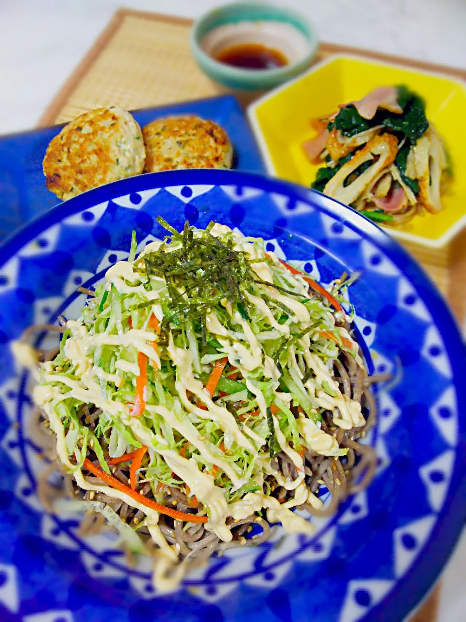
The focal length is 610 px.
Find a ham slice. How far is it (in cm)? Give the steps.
Pixel: (378, 102)
Endpoints: (355, 108), (397, 97)
Apparent span = √((397 − 355)² + (108 − 97)²) = 43 px
Physical span ≈ 2.8 cm
Depth = focal length × physical span ÷ apparent span = 610 × 2.8 ÷ 43 = 39.7 cm
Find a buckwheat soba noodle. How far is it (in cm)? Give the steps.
Pixel: (202, 400)
Endpoints: (42, 473), (351, 331)
Apparent span = √((351 − 42)² + (473 − 331)²) = 340 px
Physical span ≈ 16.2 cm
Depth = focal length × physical span ÷ apparent span = 610 × 16.2 ÷ 340 = 29.1 cm
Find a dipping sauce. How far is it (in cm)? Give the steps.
Pixel: (252, 57)
Endpoints: (217, 54), (287, 58)
Apparent span = √((287 − 217)² + (58 − 54)²) = 70 px
Physical span ≈ 6.2 cm
Depth = focal length × physical span ÷ apparent span = 610 × 6.2 ÷ 70 = 54.0 cm
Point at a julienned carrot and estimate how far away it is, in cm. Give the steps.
Pixel: (139, 496)
Endpoints: (83, 465), (206, 521)
Apparent span = √((206 − 83)² + (521 − 465)²) = 135 px
Physical span ≈ 6.4 cm
Depth = focal length × physical span ÷ apparent span = 610 × 6.4 ÷ 135 = 28.9 cm
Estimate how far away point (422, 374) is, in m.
0.28
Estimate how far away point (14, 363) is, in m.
0.29
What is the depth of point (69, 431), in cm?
29.3
